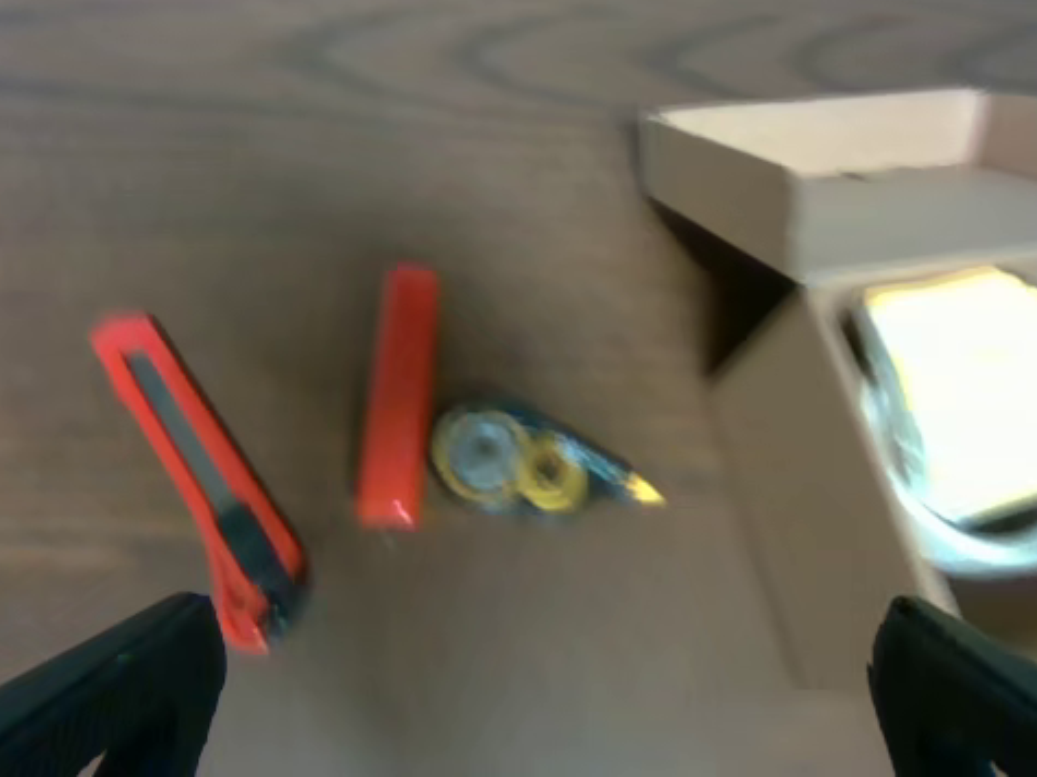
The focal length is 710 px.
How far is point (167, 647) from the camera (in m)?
0.083
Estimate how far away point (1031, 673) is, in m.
0.071
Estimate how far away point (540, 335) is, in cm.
32.9
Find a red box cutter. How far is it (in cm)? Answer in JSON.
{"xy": [258, 566], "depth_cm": 26.1}
